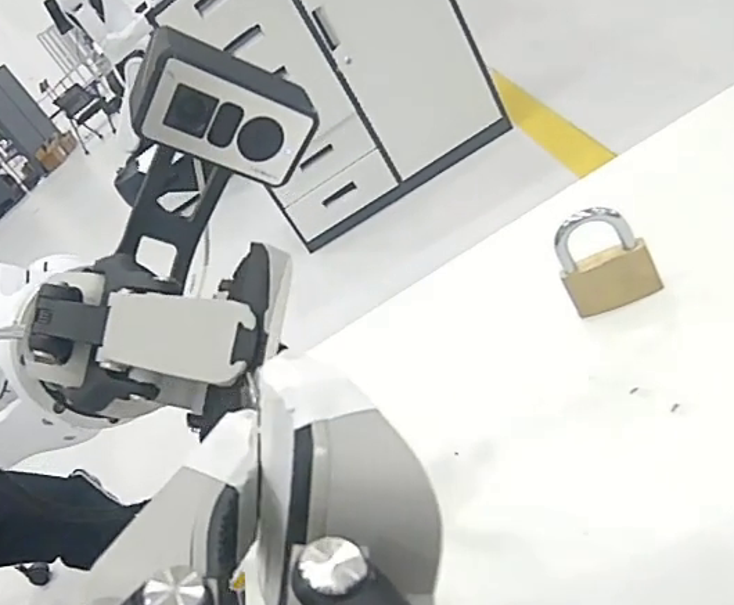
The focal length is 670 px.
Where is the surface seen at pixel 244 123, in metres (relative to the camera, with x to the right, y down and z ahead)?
(-0.044, -0.066, 0.251)

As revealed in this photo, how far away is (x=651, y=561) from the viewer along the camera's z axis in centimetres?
28.3

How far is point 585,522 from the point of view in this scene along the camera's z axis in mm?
311

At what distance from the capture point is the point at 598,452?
0.337 meters

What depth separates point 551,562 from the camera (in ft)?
0.989

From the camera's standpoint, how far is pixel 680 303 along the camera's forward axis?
0.385 meters

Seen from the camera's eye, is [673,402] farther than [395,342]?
No

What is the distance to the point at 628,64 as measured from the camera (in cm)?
227.2

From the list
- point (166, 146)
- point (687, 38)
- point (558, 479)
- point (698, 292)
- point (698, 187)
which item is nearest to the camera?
point (166, 146)

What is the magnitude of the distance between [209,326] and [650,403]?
228 mm

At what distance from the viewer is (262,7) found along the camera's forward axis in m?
2.031

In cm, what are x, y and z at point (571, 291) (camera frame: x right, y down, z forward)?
(11.3, -0.5, 40.7)

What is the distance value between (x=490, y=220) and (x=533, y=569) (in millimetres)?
1785

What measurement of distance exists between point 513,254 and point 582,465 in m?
0.197

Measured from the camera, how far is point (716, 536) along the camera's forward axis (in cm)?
27.9

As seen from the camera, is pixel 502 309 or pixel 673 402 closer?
pixel 673 402

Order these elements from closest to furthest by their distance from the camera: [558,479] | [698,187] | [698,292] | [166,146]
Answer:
[166,146] < [558,479] < [698,292] < [698,187]

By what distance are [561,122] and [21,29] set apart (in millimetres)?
5315

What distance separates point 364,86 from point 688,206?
6.199 ft

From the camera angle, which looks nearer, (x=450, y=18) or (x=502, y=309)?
(x=502, y=309)

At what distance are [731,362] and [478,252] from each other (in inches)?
8.28

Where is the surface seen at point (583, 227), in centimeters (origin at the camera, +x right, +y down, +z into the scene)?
(13.7, -4.7, 47.7)

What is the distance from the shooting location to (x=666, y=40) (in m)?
2.249
